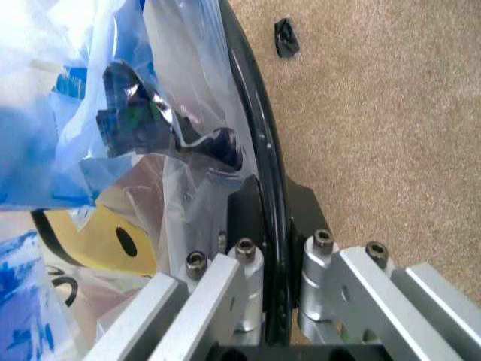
- true width of the small black scrap @ (285, 36): 3 cm
- the small black scrap @ (285, 36) z-depth: 40 cm
